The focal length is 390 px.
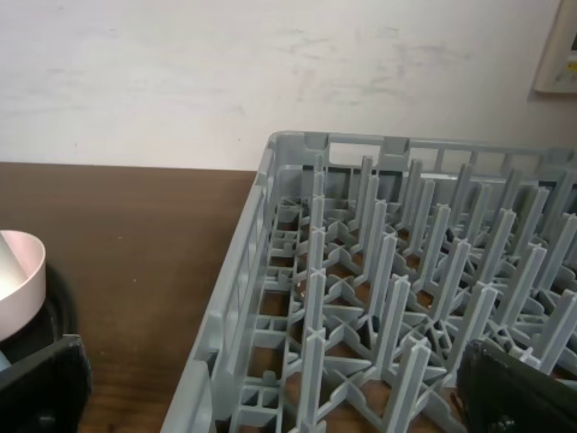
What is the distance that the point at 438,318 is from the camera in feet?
1.084

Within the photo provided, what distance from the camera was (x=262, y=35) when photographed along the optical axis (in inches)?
20.75

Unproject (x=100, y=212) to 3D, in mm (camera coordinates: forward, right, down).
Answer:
(491, -242, -5)

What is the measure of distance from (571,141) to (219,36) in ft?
1.761

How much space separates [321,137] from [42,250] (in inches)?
12.32

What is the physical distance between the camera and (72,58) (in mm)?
542

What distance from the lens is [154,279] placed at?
383mm

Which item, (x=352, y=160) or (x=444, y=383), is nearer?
(x=444, y=383)

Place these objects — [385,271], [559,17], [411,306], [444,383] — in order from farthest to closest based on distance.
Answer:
[559,17] > [411,306] > [385,271] > [444,383]

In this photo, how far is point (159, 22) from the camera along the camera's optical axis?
1.705 ft

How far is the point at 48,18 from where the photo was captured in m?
0.517

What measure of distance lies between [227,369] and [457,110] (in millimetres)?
508

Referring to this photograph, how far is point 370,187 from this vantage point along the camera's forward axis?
0.436 meters

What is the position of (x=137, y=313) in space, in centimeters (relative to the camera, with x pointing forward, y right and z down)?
(34.2, -13.5, 8.6)

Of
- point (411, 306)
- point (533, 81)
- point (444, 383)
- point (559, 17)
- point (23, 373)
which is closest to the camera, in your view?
point (23, 373)

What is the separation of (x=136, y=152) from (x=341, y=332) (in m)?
0.455

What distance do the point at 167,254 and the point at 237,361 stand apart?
0.671 ft

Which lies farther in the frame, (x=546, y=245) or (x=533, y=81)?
(x=533, y=81)

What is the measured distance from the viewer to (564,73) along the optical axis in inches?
21.26

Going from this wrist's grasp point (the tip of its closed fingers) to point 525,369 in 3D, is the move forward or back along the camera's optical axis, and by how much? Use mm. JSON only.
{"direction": "back", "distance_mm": 19}

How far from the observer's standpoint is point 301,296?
13.44 inches

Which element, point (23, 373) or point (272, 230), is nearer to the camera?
point (23, 373)

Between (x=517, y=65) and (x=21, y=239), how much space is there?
63.2 cm

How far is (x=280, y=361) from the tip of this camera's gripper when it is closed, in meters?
0.213

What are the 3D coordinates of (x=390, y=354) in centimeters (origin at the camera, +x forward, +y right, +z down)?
(27.6, 7.1, 9.6)

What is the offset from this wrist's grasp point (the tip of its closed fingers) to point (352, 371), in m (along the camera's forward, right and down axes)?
(0.190, 0.050, 0.077)

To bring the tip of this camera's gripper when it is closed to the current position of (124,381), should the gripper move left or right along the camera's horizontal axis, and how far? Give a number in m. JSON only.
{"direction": "left", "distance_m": 0.116}
